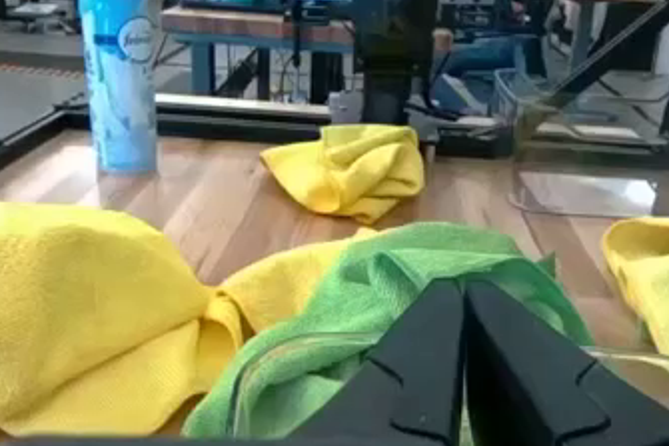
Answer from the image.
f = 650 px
If I want the jaws centered on the yellow microfiber towel at <28, 321> vertically in the wrist view, how far up or down do I go? Report lengths in centimetres.
Answer:
Go 10 cm down.
How big is the sideways gap from the hand to the yellow microfiber towel at <28, 321>, and which way? Report lengths in centimetres.
Answer:
It's 19 cm left.
Is it a move to the right to line the TCP up with the green cloth at <388, 265>? (Y/N)
Answer:
N
How far ahead of your fingertips is the yellow microfiber towel at <28, 321>, counting only the way the gripper faces? Report lengths in centimetres.
Answer:
Close to 17 cm.
